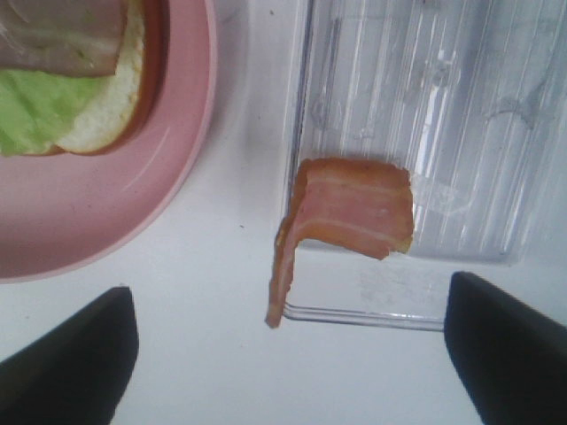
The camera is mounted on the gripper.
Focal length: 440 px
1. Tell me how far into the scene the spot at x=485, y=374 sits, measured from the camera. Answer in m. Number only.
0.102
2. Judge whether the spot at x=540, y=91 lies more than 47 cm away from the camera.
No
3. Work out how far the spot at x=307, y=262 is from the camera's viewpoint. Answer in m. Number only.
0.231
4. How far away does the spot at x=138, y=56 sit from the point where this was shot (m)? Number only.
0.172
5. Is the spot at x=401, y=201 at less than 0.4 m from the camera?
Yes
